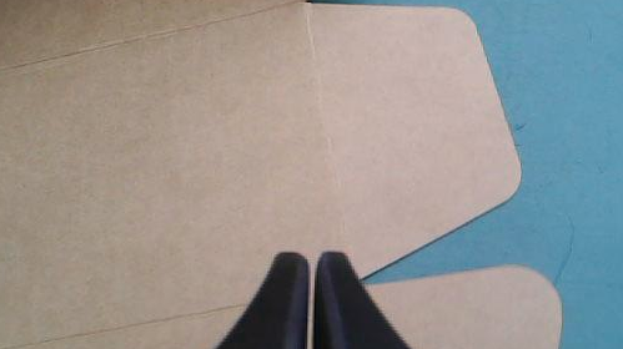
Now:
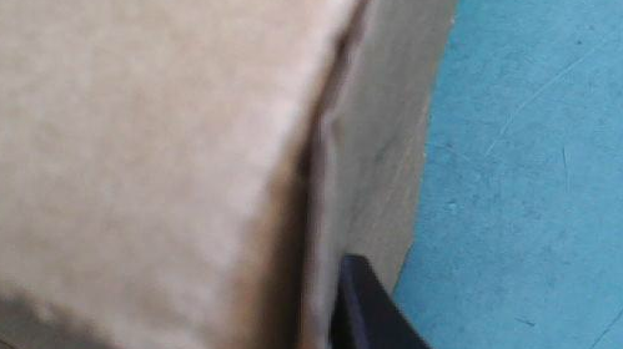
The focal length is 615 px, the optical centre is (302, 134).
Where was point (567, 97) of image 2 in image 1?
out of view
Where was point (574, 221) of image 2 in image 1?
out of view
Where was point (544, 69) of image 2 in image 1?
out of view
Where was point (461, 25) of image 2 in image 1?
out of view
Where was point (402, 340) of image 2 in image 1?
on the gripper
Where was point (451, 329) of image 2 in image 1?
out of view
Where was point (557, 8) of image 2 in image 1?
out of view
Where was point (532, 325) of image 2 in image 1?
out of view
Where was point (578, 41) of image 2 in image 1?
out of view
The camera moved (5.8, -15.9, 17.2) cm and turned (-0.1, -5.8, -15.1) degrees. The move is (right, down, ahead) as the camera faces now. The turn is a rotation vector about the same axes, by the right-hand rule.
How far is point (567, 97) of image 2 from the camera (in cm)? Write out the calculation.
In image 1: out of view, so can't triangulate
Depth ≈ 25.2 cm
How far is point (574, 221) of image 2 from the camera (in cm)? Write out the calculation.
In image 1: out of view, so can't triangulate
Depth ≈ 23.0 cm
